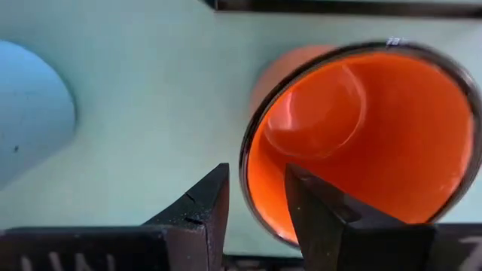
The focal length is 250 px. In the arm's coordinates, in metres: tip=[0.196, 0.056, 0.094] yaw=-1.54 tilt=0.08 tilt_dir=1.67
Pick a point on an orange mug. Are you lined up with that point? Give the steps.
Orange mug: at (361, 143)
Spot straight below the gripper: (263, 113)
Gap right in the image ≈ 0.075 m
Gap up in the image ≈ -0.014 m
Image right, in the arm's axes = (cos(yaw), sin(yaw)) = (cos(-1.54), sin(-1.54)) = (0.031, -1.000)
Image up, in the arm's axes = (-sin(yaw), cos(yaw)) = (1.000, 0.031)
Move = gap right × image right + gap up × image up = 0.075 × (0.031, -1.000) + (-0.014) × (1.000, 0.031) = (-0.012, -0.075) m
Target = tip + move = (0.196, 0.056) + (-0.012, -0.075) = (0.184, -0.019) m
Length of the move = √((-0.012)² + (-0.075)²) = 0.076 m
Lined up (within 0.02 m)? 0.076 ≥ 0.02, so no
